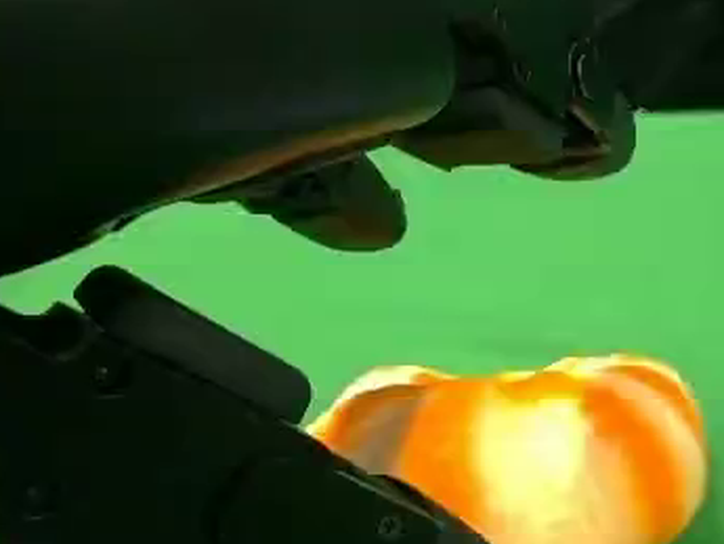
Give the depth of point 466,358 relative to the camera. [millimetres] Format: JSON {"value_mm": 295}
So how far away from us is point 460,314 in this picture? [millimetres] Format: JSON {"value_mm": 327}
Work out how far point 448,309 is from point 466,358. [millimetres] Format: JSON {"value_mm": 41}
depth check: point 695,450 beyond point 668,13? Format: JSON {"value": false}
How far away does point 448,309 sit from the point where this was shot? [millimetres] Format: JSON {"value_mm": 333}
